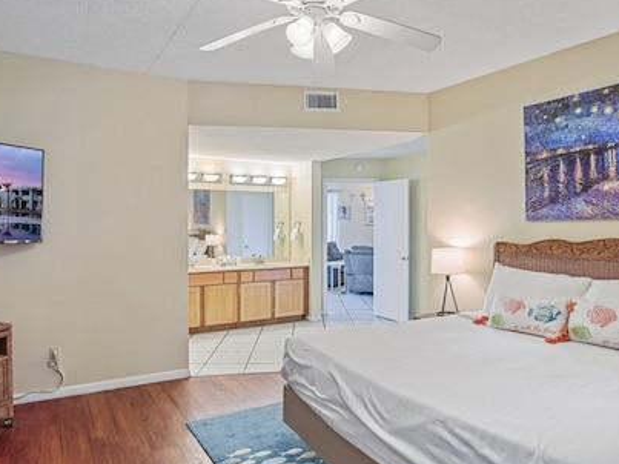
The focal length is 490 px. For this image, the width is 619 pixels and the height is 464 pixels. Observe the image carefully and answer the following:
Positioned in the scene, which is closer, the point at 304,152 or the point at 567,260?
the point at 567,260

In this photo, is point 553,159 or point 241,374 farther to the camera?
point 241,374

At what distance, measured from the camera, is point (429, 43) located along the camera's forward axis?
8.11 ft

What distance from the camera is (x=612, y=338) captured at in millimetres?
2627

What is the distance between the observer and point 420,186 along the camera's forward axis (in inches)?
262

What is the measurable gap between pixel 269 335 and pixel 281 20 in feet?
14.2

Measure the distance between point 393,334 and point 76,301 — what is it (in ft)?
8.33

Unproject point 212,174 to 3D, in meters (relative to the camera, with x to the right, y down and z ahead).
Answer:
(-1.29, -0.76, 6.60)

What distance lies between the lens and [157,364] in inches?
168

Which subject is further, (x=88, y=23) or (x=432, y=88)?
(x=432, y=88)

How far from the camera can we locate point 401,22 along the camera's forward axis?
3069 millimetres

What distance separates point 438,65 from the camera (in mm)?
3919

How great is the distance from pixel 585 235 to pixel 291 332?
369cm

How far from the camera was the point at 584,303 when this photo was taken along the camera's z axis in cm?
288

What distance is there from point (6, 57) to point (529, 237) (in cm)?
416

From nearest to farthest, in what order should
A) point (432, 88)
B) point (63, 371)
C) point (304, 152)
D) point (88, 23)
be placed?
point (88, 23)
point (63, 371)
point (432, 88)
point (304, 152)

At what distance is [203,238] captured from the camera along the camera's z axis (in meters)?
6.63

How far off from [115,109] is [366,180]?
406 cm

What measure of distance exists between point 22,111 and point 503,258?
3.89 m

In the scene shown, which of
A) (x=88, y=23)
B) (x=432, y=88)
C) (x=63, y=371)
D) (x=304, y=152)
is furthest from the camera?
(x=304, y=152)

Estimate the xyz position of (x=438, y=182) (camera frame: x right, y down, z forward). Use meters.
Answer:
(1.25, -0.48, 4.74)

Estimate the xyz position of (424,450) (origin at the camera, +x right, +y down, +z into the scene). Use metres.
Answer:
(0.43, 0.83, 1.82)

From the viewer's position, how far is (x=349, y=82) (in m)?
4.35
